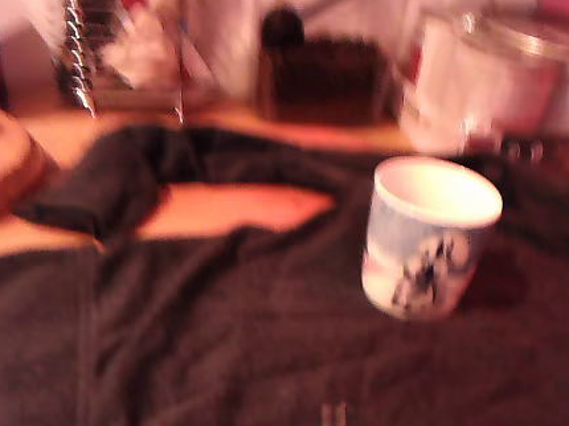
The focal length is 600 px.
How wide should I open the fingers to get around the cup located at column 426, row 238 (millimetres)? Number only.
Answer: 73
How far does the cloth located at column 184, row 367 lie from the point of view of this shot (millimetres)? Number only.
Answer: 333
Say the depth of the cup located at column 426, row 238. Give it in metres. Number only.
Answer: 0.364
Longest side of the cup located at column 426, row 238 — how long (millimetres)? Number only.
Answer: 112
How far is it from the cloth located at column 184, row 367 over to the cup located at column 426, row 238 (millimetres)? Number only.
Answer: 163
